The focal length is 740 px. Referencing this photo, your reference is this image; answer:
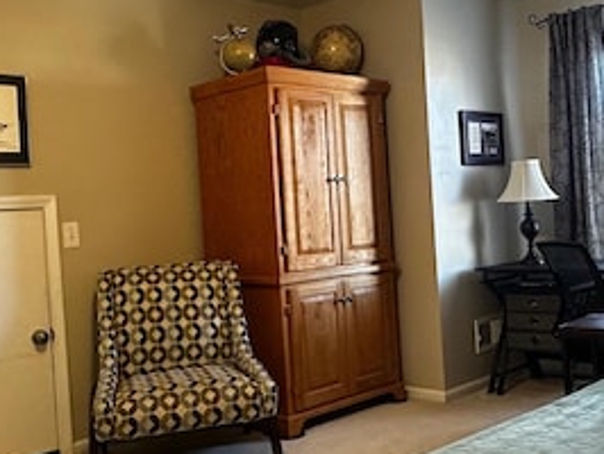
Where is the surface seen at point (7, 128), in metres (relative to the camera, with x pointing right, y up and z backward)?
(-1.40, 0.48, -3.63)

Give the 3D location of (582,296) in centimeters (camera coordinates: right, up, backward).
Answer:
(158, -39, -405)

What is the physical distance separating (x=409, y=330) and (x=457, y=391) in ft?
1.50

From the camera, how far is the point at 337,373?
4093 mm

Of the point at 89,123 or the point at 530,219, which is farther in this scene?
the point at 530,219

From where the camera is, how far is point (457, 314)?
173 inches

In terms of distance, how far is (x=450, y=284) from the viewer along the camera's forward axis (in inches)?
172

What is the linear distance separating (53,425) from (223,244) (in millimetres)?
1263

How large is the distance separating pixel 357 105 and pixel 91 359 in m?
2.02

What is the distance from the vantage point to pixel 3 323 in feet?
11.9

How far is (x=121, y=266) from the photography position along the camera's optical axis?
4016 mm

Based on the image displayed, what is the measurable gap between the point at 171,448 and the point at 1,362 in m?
0.92

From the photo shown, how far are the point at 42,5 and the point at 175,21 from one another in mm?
774

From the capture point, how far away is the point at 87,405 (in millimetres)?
3882

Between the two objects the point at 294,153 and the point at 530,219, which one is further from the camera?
the point at 530,219

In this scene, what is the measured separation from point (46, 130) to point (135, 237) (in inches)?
28.4

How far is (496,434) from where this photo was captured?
1.73 meters

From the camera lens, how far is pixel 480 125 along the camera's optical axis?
4.63 meters

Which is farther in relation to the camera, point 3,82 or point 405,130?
point 405,130

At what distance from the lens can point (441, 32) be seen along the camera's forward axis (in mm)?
4395

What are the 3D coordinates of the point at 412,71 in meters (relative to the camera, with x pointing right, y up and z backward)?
(0.66, 0.93, -4.33)
